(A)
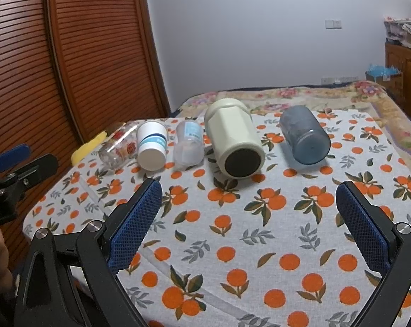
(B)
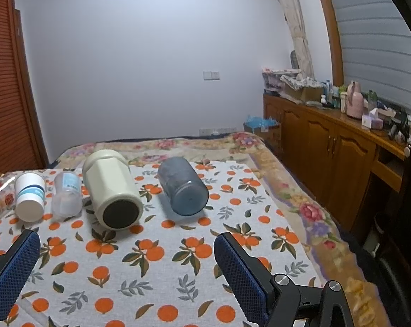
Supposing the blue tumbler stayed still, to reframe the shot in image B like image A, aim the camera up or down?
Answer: down
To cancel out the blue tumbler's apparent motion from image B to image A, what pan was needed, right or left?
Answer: right
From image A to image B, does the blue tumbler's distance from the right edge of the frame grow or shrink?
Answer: grow
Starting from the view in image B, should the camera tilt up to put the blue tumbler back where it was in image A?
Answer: no
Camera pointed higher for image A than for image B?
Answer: no
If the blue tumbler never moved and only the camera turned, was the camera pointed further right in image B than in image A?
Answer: yes
